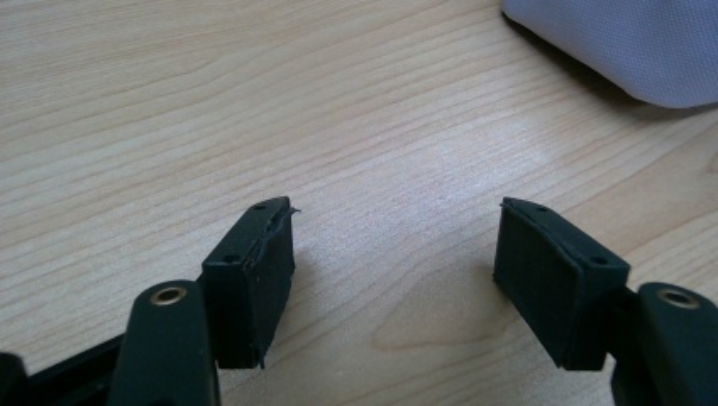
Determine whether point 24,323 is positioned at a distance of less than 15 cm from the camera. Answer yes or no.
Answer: Yes
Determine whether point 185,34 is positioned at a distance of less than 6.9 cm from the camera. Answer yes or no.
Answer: No
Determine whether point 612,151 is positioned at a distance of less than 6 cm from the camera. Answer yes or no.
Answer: No
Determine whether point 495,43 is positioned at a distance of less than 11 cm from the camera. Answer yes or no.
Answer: No
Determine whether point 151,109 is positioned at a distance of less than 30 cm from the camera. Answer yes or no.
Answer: Yes
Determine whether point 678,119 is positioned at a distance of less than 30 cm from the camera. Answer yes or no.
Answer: Yes
